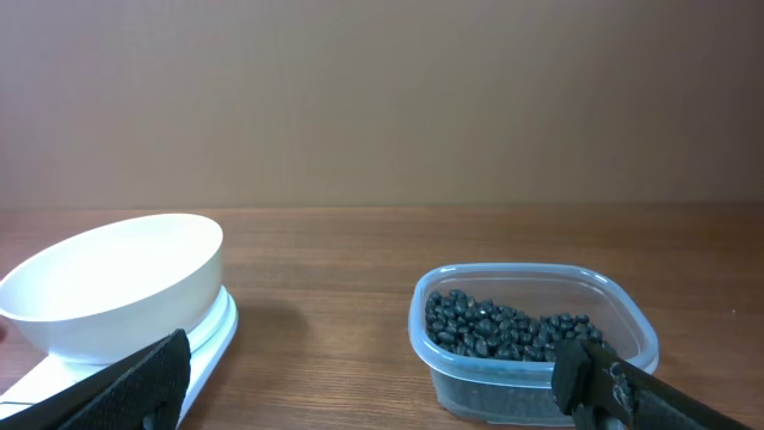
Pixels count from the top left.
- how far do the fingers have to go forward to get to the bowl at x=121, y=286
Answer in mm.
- 232 millimetres
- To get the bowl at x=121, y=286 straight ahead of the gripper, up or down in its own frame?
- down
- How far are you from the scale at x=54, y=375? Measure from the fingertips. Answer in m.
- 0.36 metres
